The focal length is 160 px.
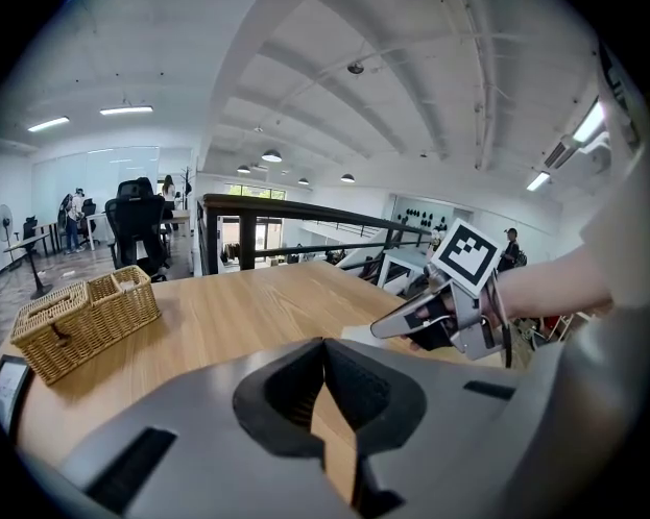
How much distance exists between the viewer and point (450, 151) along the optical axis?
136.83 inches

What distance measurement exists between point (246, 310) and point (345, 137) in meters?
6.11

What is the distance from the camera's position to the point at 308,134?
14.953 feet

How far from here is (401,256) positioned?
137.9 centimetres

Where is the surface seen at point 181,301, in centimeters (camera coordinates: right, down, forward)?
(-36.7, 10.8, 31.1)

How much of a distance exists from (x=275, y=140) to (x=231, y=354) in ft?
20.81

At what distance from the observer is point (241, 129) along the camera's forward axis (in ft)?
12.53

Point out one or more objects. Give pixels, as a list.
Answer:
- lid (355, 332)

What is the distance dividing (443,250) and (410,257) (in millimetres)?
1390

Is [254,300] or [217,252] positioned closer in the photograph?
[254,300]

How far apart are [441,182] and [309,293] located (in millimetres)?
6102

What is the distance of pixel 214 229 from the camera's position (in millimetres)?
517

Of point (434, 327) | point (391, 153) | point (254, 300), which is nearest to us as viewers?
point (434, 327)

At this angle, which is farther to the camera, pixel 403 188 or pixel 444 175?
pixel 403 188

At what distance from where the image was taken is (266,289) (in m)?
0.46

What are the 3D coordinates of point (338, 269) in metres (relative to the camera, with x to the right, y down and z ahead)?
(0.064, 0.047, 0.745)

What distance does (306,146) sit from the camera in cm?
516.5

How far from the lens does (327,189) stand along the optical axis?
6.97 m
